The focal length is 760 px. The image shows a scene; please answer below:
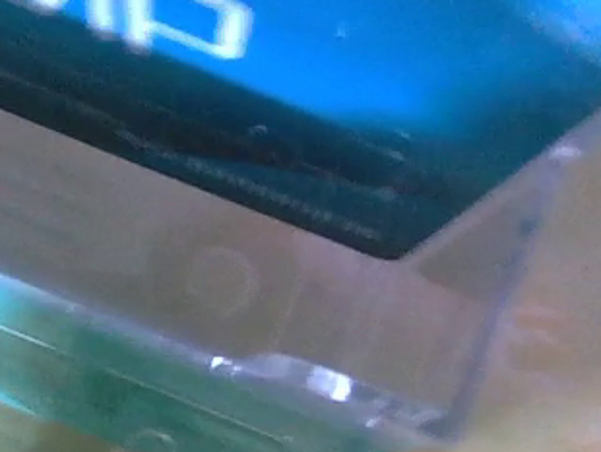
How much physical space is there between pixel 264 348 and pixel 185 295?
1.3 centimetres

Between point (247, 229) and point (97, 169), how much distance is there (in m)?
0.022

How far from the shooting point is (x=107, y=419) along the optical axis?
9.9 cm

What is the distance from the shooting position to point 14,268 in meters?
0.101

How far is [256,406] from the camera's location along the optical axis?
0.330 ft

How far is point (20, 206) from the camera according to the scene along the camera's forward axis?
101 millimetres

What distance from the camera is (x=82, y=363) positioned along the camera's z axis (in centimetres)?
9.8

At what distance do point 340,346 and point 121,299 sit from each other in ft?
0.099

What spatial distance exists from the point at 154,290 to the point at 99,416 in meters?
0.018

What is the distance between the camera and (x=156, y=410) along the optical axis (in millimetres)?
99

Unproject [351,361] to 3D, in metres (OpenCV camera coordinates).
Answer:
(0.007, 0.019, 0.103)

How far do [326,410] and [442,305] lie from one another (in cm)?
2.2

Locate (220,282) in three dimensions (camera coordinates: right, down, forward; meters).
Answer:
(-0.011, 0.008, 0.103)

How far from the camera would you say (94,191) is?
103 mm

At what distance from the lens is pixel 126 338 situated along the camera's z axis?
9.9 cm

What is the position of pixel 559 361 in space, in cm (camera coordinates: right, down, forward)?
(3.7, 2.0, 10.9)

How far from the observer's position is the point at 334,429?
0.335 ft

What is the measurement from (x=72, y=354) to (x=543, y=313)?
6.6cm
